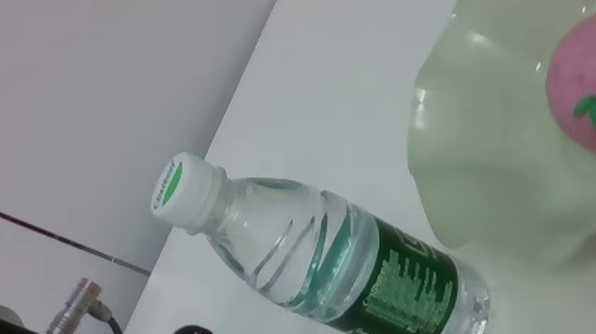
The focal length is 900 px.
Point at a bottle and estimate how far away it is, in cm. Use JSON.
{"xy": [309, 249], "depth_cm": 41.0}
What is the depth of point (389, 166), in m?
0.607
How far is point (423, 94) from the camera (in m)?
0.496
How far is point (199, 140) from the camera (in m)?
0.894
